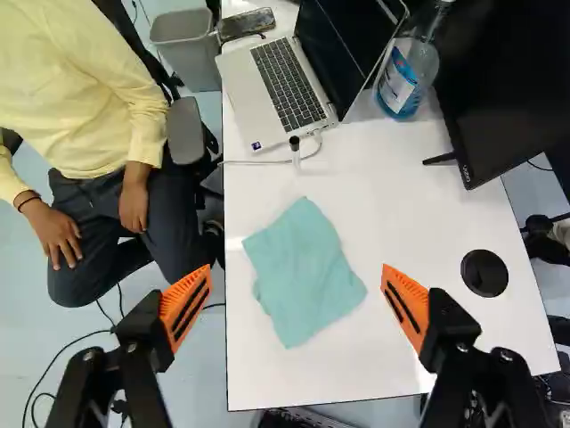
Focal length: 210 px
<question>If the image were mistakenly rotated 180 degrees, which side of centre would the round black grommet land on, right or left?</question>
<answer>Left.</answer>
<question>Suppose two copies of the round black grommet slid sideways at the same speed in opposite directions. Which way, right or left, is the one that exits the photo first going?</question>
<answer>Right.</answer>
